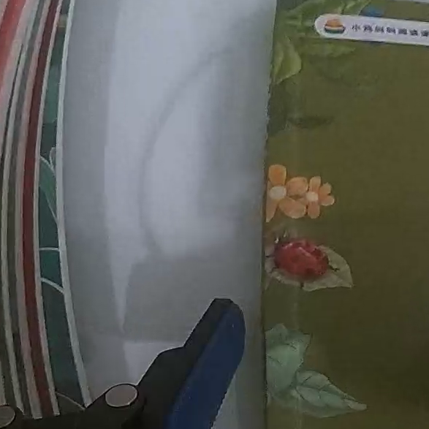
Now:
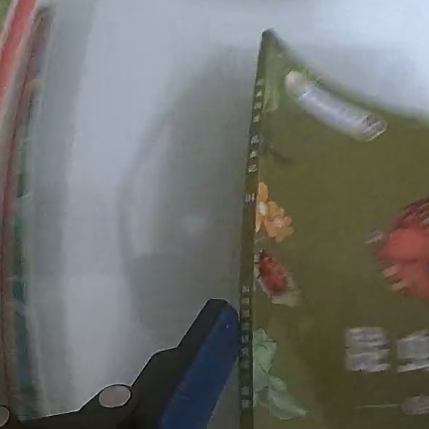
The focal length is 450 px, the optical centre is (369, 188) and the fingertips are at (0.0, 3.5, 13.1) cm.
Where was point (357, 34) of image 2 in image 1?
out of view
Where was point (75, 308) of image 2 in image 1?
[121, 276]
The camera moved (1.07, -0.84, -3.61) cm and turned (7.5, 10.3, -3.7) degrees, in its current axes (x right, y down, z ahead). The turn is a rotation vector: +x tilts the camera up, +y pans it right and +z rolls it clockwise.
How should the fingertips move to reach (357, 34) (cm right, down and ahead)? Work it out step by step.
Match in image 1: out of view, so can't triangulate
Depth by eye ≈ 25.9 cm
Right of the camera ≈ -0.7 cm
Down from the camera ≈ -9.3 cm
From the fingertips = (right, down, depth) - fingertips = (-0.7, -9.3, 25.9) - (0.0, 3.5, 13.1) = (-0.7, -12.8, 12.8) cm
Between the fingers? no
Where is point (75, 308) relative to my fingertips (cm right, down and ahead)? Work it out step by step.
Match in image 1: (121, 276)
Lens distortion: too large to triangulate
Depth by eye ≈ 13.9 cm
Right of the camera ≈ -11.1 cm
Down from the camera ≈ 4.5 cm
From the fingertips = (right, down, depth) - fingertips = (-11.1, 4.5, 13.9) - (0.0, 3.5, 13.1) = (-11.1, 1.0, 0.8) cm
Between the fingers? no
